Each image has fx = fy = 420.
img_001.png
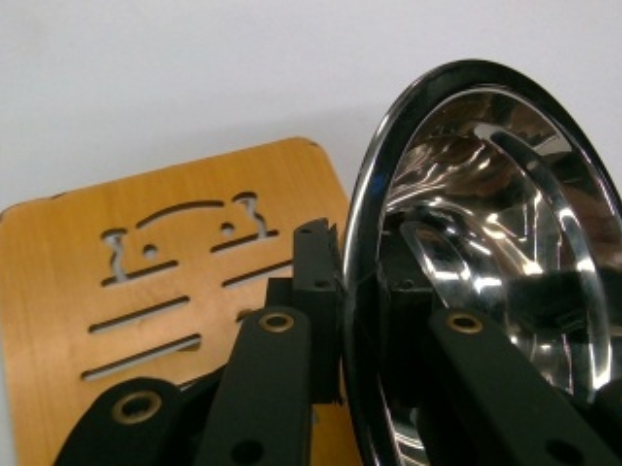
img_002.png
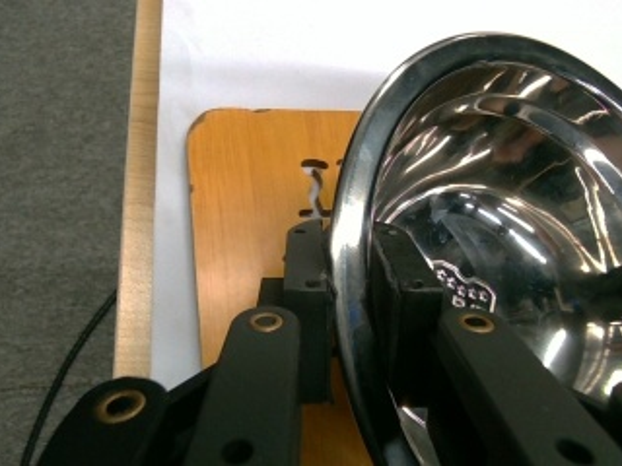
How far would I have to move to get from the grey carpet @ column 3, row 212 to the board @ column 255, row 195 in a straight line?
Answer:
0.855 metres
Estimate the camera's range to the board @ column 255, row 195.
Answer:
0.143 metres
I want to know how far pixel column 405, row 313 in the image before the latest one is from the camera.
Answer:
0.079 metres
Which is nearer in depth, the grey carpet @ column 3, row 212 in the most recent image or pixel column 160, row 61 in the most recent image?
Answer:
pixel column 160, row 61 in the most recent image
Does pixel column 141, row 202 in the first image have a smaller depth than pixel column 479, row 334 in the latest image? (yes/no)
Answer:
no
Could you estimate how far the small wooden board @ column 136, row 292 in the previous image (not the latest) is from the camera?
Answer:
0.157 metres
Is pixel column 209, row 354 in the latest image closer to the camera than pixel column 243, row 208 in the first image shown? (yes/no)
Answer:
yes
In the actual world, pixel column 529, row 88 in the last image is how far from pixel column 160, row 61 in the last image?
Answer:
0.131 metres
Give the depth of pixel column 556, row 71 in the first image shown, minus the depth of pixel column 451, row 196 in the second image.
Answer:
0.095 metres
